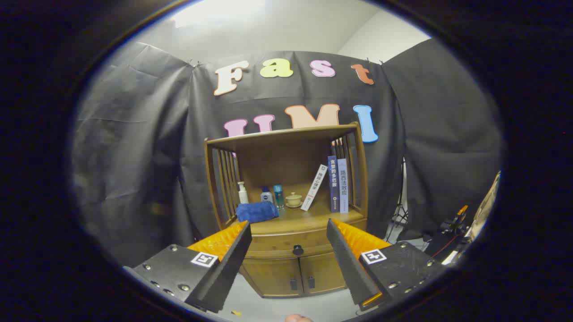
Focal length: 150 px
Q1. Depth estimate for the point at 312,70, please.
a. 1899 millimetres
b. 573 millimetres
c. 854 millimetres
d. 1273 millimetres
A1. c. 854 millimetres

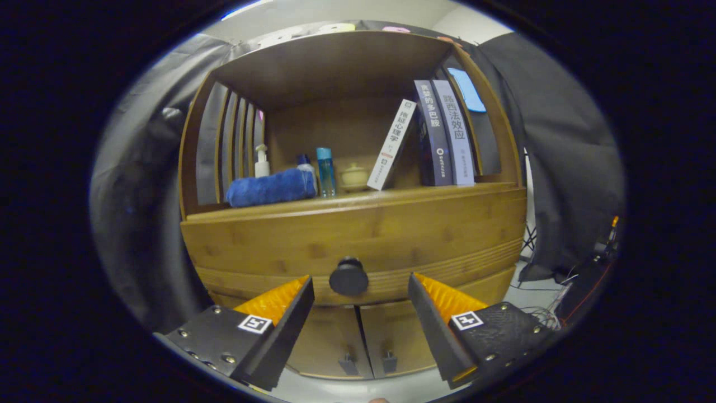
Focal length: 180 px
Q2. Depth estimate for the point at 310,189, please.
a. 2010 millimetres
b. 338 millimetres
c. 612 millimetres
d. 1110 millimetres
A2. b. 338 millimetres

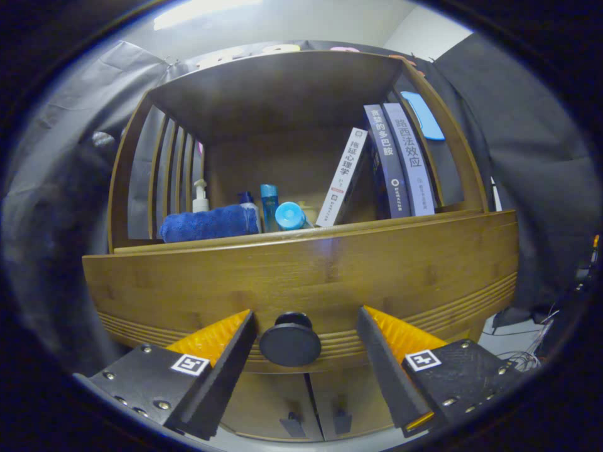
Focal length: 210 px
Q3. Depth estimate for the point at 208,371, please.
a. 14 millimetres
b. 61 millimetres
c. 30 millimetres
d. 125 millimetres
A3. b. 61 millimetres

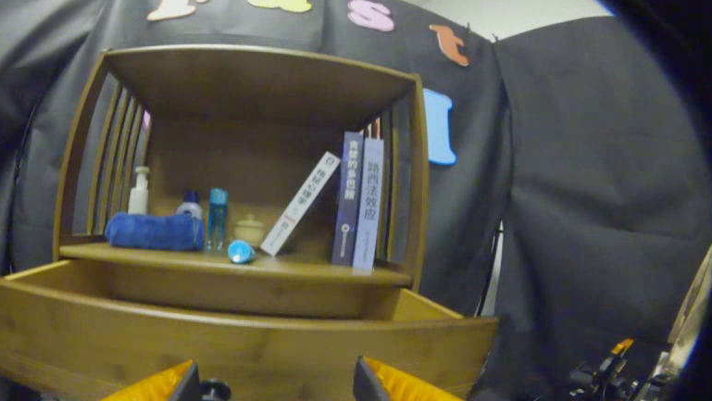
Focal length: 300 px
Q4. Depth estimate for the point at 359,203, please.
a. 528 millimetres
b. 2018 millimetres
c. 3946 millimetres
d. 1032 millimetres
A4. a. 528 millimetres

